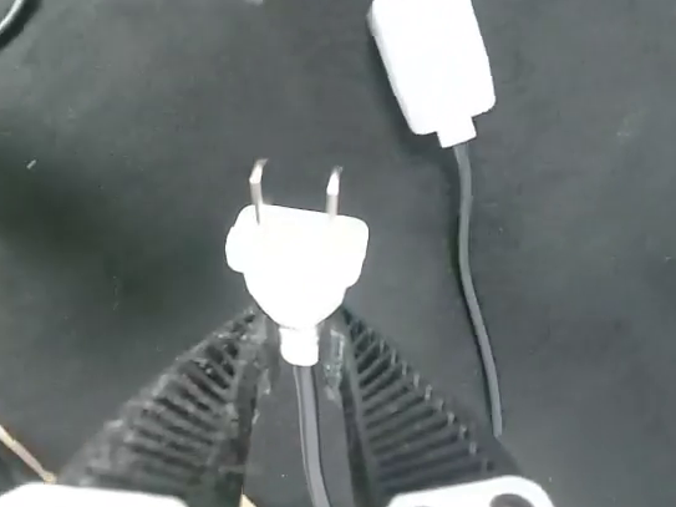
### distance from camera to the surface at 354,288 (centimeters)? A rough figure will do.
~23 cm

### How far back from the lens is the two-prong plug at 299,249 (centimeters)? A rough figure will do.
~11 cm

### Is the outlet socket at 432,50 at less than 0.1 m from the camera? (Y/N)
N

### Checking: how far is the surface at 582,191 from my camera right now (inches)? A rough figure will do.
~9 in

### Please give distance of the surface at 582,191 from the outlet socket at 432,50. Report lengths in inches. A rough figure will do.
~3 in

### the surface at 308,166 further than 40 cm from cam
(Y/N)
N

